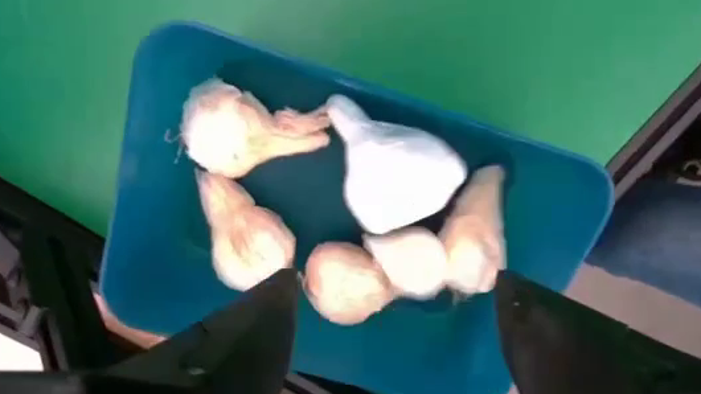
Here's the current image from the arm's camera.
the teal bin at pixel 148,197 camera distance = 20.0 cm
camera-nearest of the garlic bulbs at pixel 386,171 and pixel 393,315 = The garlic bulbs at pixel 386,171
depth of pixel 324,233 = 25.2 cm
pixel 168,82/pixel 414,76 farther from lens = Pixel 414,76
farther object (pixel 91,202 | pixel 109,304) = Pixel 91,202
